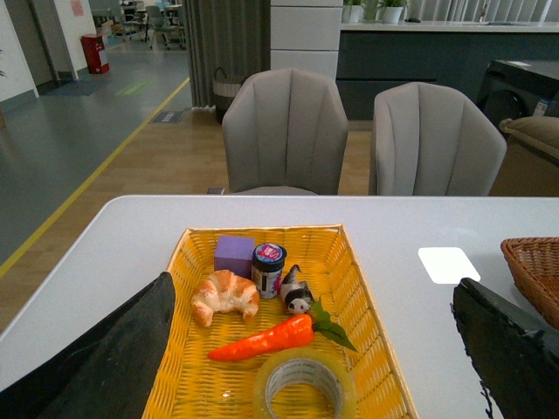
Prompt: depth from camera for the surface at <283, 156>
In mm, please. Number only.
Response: 1304

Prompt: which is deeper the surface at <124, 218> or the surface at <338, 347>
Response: surface at <124, 218>

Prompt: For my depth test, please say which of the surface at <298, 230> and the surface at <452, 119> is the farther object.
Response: surface at <452, 119>

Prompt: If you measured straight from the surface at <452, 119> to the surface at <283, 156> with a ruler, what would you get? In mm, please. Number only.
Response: 582

